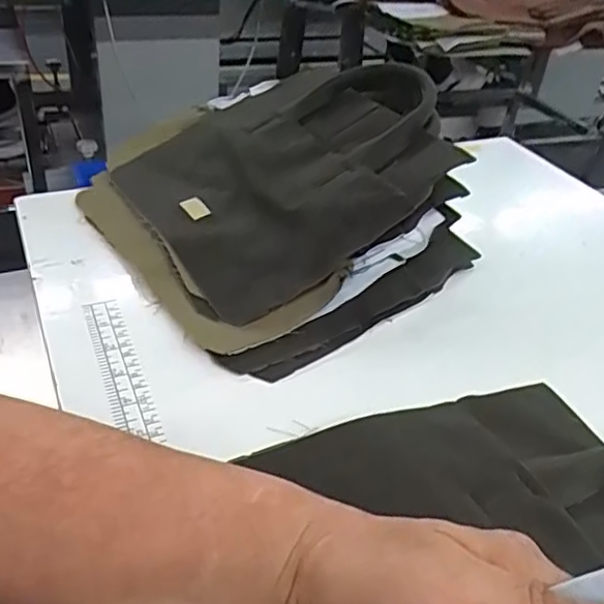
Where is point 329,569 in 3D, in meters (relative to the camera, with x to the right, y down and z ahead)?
(0.010, 0.094, 0.226)

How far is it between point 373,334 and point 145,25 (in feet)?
5.060

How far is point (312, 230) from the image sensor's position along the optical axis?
46.5cm

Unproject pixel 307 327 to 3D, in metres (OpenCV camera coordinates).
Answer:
(0.004, 0.017, 0.426)

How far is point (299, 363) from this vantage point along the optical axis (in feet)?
1.337

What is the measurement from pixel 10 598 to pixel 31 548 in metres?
0.026

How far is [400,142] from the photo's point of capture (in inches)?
19.57

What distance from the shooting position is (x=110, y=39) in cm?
172.6

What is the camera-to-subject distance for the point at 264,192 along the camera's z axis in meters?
0.507

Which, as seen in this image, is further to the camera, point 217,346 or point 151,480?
point 217,346

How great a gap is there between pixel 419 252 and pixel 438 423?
0.477 feet

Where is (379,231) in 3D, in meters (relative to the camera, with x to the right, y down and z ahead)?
(0.054, -0.049, 0.448)

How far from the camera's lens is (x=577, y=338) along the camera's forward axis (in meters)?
0.505

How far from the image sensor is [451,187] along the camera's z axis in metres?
0.476

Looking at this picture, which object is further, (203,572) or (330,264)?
(330,264)

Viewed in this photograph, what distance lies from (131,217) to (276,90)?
0.212 metres

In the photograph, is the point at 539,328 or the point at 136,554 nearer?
the point at 136,554

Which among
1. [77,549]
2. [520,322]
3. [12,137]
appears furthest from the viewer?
[12,137]

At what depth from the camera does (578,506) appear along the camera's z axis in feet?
1.064

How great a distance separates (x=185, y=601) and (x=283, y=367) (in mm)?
174

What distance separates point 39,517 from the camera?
24.0cm

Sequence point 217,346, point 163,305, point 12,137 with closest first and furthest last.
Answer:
point 217,346
point 163,305
point 12,137
